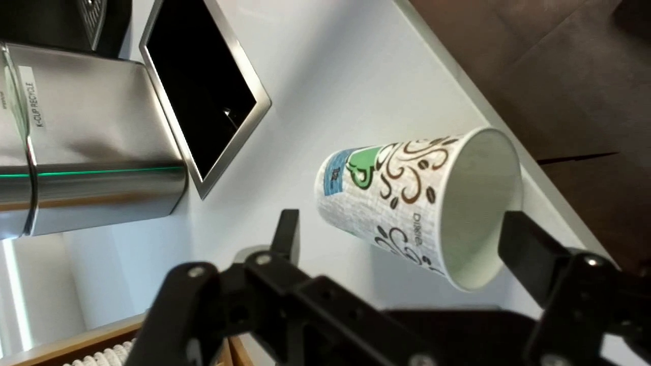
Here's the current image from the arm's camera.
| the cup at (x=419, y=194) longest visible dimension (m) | 0.109 |
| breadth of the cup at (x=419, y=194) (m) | 0.072 |
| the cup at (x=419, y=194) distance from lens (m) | 0.183 |
